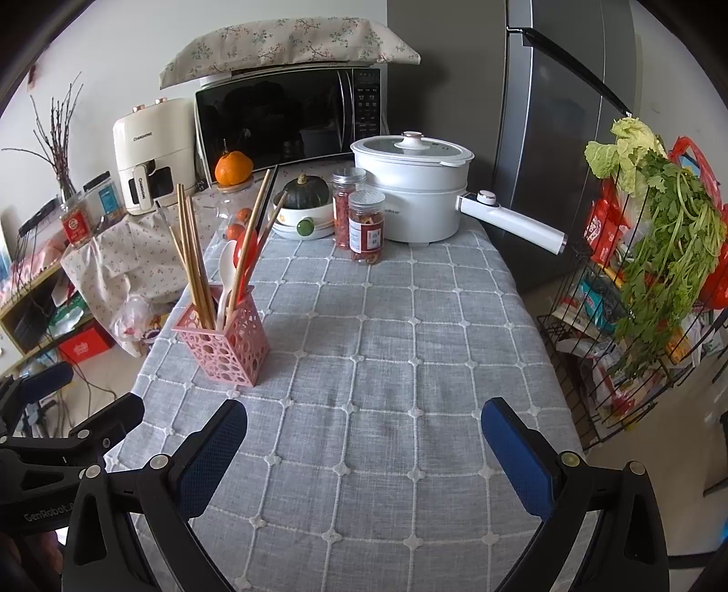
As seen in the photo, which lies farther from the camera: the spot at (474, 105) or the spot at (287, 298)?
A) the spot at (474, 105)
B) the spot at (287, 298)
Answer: A
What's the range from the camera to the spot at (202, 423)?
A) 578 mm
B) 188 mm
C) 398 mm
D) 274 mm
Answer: D
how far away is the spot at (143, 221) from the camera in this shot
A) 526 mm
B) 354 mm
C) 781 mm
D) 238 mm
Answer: A
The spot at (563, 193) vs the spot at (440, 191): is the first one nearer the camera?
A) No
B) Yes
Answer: A
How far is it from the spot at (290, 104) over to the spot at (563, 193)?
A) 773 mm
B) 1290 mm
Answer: A
